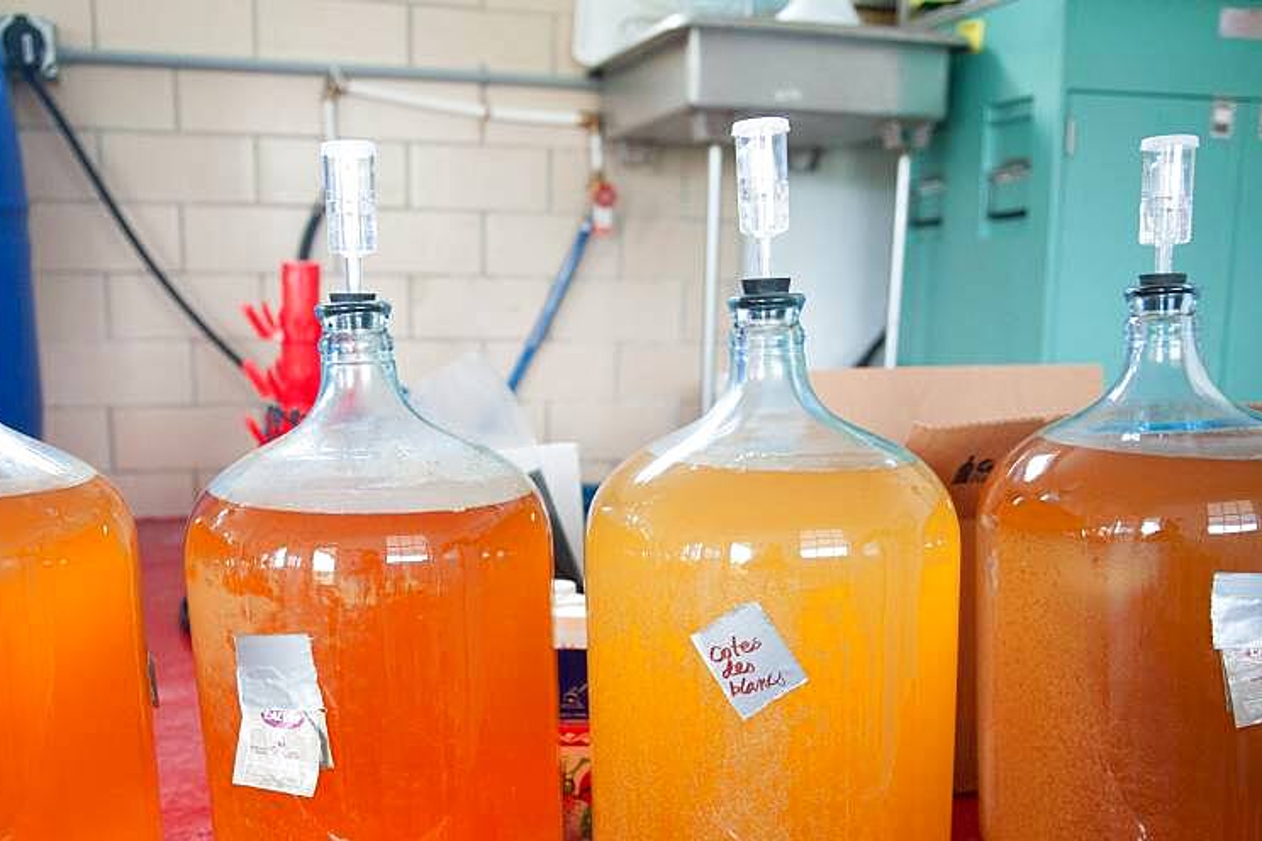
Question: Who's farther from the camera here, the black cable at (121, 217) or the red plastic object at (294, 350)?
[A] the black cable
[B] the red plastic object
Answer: [A]

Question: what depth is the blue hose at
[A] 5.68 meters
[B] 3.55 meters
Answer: [B]

